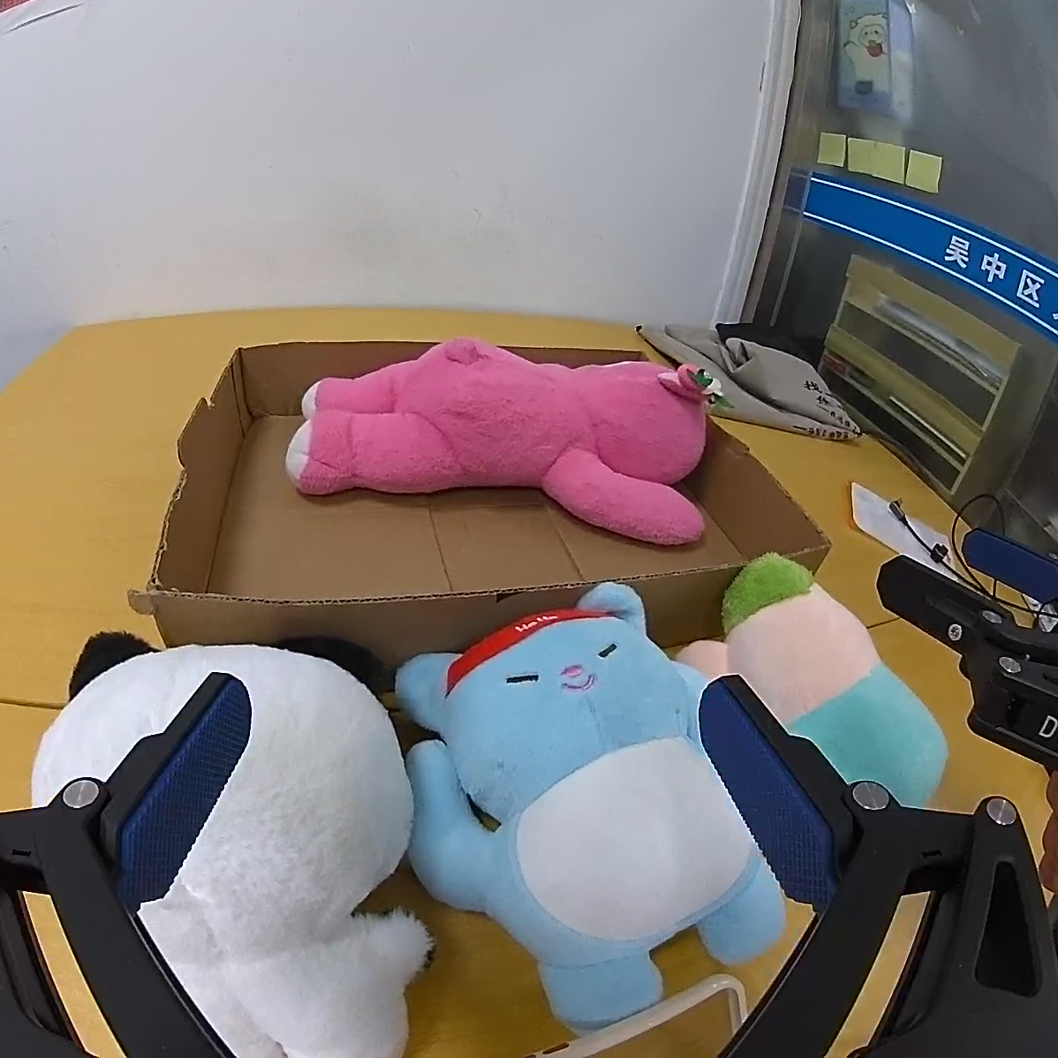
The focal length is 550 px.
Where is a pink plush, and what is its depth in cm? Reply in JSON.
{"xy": [603, 438], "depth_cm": 43.3}
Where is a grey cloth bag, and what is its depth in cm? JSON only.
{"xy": [770, 386], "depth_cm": 73.6}
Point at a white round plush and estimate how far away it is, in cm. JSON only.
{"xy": [304, 832], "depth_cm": 14.6}
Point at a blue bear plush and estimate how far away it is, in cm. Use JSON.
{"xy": [569, 725], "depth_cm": 20.2}
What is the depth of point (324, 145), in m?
0.714
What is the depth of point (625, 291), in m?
0.984
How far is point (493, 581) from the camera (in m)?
0.381
